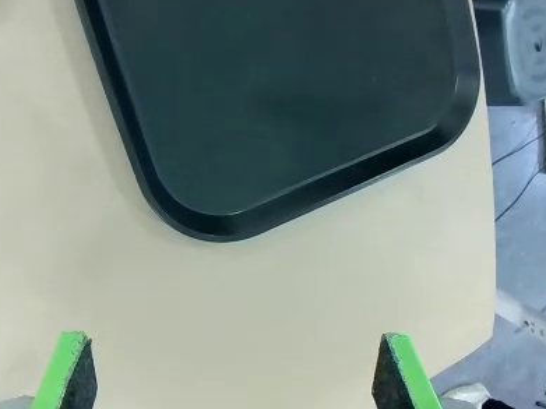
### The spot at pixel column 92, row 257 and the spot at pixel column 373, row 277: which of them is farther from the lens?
the spot at pixel column 373, row 277

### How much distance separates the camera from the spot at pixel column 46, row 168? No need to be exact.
0.27 meters

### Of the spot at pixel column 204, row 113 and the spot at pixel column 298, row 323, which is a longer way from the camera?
the spot at pixel column 298, row 323

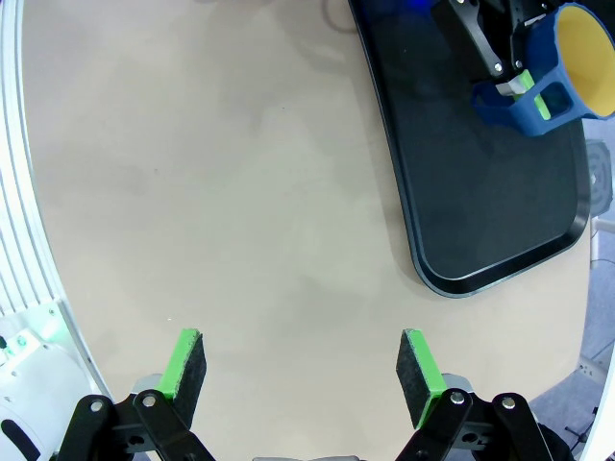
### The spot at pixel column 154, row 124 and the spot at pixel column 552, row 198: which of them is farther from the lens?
the spot at pixel column 552, row 198

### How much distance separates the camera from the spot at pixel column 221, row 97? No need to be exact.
0.26 meters

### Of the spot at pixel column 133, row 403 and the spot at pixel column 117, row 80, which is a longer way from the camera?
the spot at pixel column 117, row 80

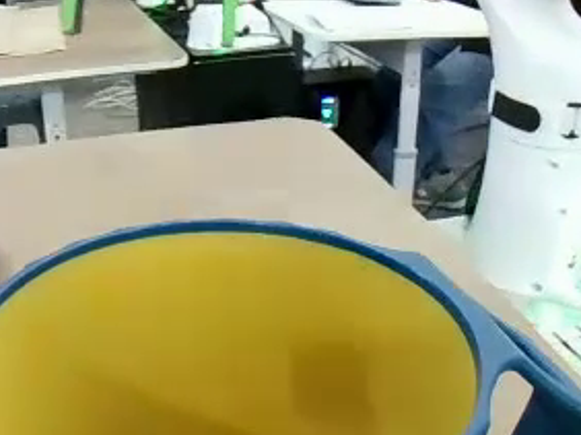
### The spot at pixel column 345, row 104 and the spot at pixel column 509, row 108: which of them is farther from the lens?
the spot at pixel column 345, row 104

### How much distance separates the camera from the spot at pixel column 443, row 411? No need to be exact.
0.11 meters

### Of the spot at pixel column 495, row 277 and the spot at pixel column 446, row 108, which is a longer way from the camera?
the spot at pixel column 446, row 108

